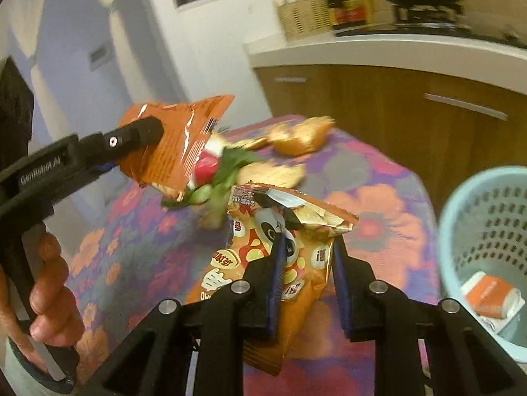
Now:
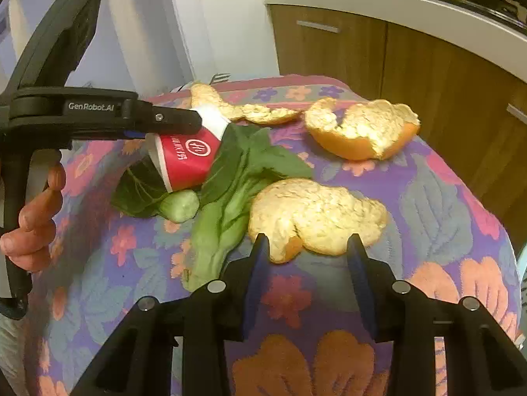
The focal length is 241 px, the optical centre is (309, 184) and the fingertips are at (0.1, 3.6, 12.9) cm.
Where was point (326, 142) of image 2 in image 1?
[280, 147]
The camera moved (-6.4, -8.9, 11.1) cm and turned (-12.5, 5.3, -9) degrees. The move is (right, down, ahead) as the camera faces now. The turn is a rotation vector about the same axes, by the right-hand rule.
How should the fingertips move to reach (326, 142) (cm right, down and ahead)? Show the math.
Match in image 1: (280, 147)
Lens distortion: small
Without the rotation = (280, 147) rotated by (12.5, -5.3, 9) degrees = (266, 83)
Shift in x = 266 − 326 = -60 px
Pixels from centre = 266 − 309 = -43 px
Depth = (focal length × move right − pixels from centre × move ahead) ÷ shift = (241 × (-6.4) − (-43) × 11.1) ÷ (-60) = (-1542.4 − (-477.3)) ÷ (-60) = -1065.1 ÷ (-60) = 17.8 cm
Right of the camera = (x − centre x) × depth ÷ focal length = (326 − 309) × 17.8 ÷ 241 = 1.3 cm
Down from the camera = (y − centre y) × depth ÷ focal length = (142 − 184) × 17.8 ÷ 241 = -3.1 cm
From the fingertips = (right, down, depth) − fingertips = (1.3, -3.1, 17.8) − (0.1, 3.6, 12.9) = (1.2, -6.7, 4.9) cm
If I closed now, would that point be between the fingertips? no
